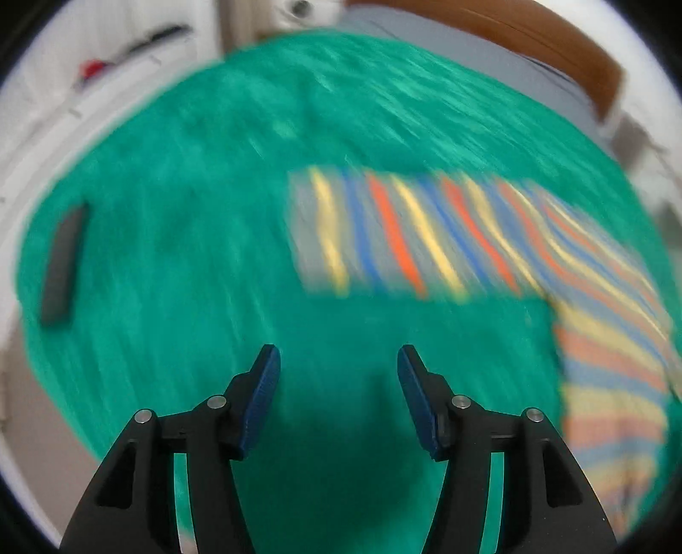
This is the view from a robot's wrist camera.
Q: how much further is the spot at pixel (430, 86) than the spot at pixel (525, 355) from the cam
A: 239mm more distance.
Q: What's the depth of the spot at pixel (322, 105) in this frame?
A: It's about 302mm away.
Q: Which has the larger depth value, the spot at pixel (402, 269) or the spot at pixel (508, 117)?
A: The spot at pixel (508, 117) is further.
